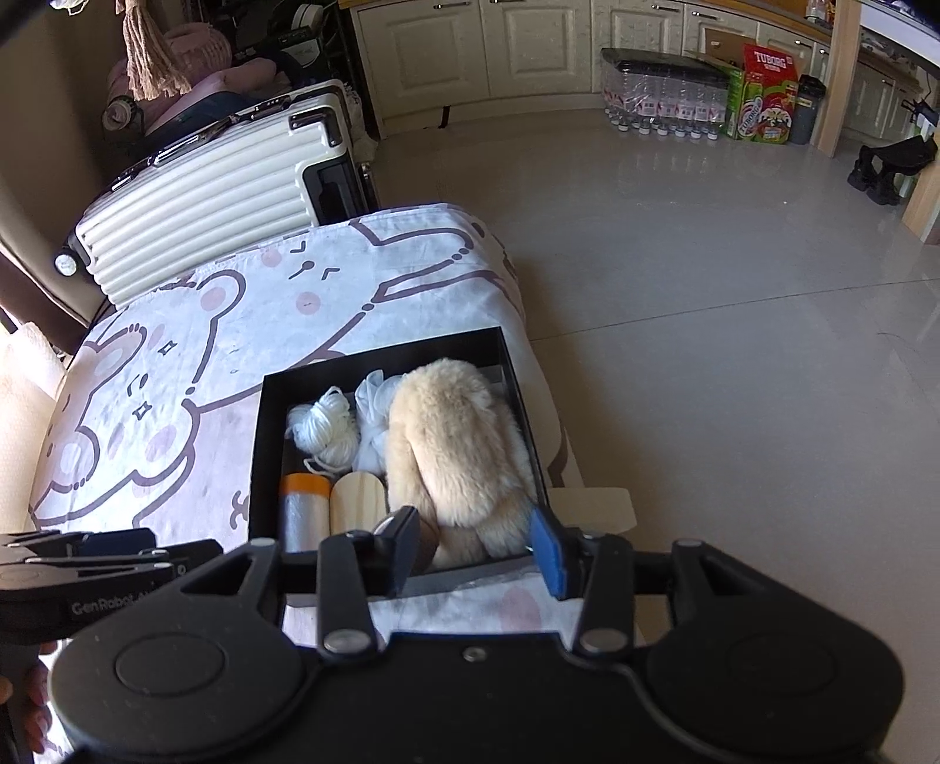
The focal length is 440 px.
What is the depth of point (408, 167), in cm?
106.1
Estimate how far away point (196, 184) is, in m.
0.462
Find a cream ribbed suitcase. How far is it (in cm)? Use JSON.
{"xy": [205, 200], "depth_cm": 48.7}
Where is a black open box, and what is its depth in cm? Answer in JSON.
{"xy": [381, 359], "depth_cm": 34.3}
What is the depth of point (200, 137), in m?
0.451
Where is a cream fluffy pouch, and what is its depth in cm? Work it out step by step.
Pixel: (459, 446)
Edges: (386, 475), (526, 448)
Size in pixels = √((526 − 386)² + (475 − 448)²) = 143 px
Actual size ≈ 9.8 cm
Depth = focal length × actual size / size in pixels = 440 × 9.8 / 143 = 30.2 cm
